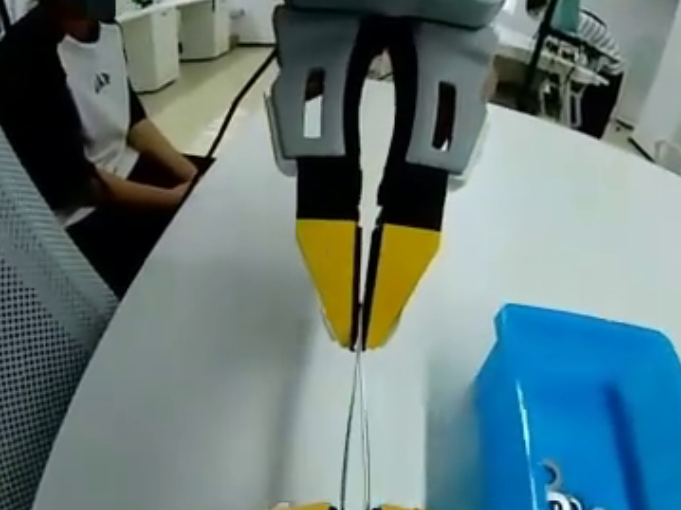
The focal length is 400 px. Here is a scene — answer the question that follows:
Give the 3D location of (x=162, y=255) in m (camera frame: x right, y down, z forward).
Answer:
(-0.125, -0.004, 0.264)

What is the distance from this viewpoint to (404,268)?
136 mm

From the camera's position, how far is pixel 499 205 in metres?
0.358

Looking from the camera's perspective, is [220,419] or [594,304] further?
[594,304]

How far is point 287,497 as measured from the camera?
14.9cm

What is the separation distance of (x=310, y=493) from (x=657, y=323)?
12.21 inches

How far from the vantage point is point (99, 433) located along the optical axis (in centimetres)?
16.0

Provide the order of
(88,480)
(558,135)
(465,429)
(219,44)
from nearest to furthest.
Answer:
1. (88,480)
2. (465,429)
3. (558,135)
4. (219,44)

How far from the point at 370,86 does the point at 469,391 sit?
0.538 metres

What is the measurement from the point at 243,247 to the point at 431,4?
0.203 m

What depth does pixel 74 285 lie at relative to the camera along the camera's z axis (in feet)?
0.674

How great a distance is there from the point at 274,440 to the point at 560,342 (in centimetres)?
15.4

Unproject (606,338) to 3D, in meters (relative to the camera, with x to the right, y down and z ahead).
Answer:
(0.145, 0.040, 0.180)

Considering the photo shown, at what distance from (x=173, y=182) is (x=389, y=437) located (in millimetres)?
800

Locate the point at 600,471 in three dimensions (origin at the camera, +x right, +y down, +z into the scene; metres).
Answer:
(0.143, 0.112, 0.161)

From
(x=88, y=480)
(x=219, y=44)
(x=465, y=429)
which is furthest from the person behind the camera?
(x=219, y=44)

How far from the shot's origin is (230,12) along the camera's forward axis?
11.868 ft

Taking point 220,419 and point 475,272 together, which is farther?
point 475,272

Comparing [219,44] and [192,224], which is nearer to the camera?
[192,224]

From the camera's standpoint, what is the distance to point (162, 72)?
279.2 cm

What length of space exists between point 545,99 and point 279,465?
2.424 m

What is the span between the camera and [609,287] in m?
0.288

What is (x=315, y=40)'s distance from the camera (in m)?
0.131
